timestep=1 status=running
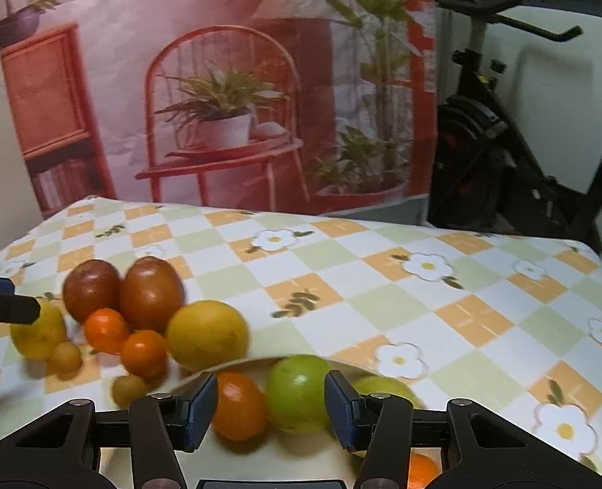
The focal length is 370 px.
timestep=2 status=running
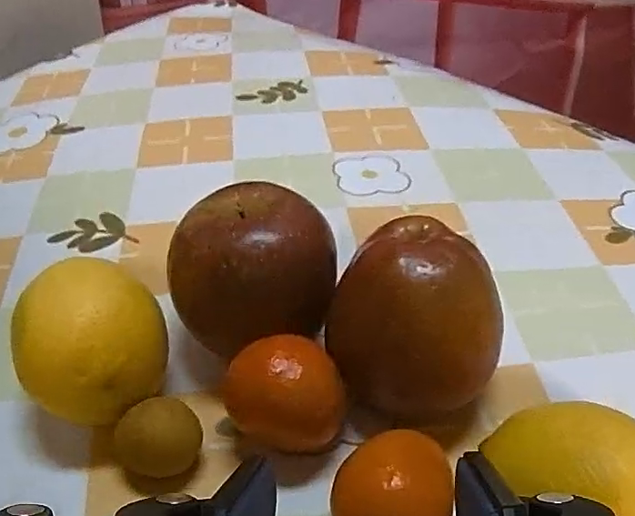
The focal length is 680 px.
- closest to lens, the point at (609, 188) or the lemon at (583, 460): The lemon at (583, 460).
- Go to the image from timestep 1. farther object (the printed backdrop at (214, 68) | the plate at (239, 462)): The printed backdrop.
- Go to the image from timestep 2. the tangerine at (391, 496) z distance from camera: 18 cm.
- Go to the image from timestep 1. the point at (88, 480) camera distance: 5 cm.
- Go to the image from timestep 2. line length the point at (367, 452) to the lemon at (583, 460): 6 cm.
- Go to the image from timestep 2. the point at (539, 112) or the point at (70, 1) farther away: The point at (70, 1).
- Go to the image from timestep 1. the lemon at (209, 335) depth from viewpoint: 23 cm.
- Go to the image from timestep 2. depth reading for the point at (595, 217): 33 cm.
